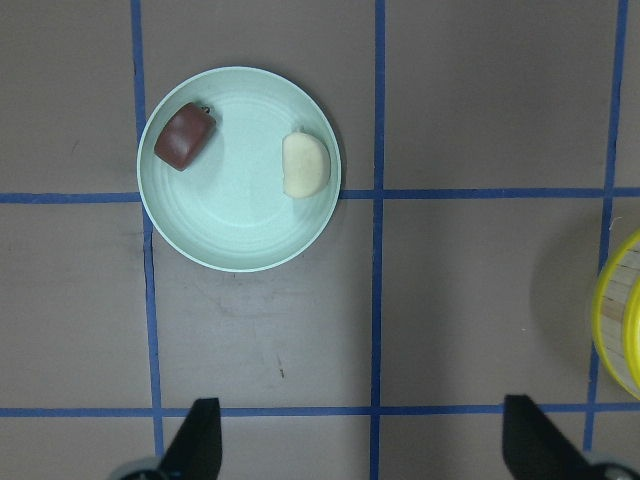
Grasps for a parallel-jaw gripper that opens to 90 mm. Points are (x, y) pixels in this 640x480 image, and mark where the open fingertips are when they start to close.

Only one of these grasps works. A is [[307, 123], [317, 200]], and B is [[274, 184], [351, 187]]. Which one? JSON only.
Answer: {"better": "B", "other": "off_balance"}

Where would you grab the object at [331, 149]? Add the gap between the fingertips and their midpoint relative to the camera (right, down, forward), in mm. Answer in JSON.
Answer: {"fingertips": [[269, 174], [356, 175]], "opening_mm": 88, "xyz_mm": [-12, -65, 468]}

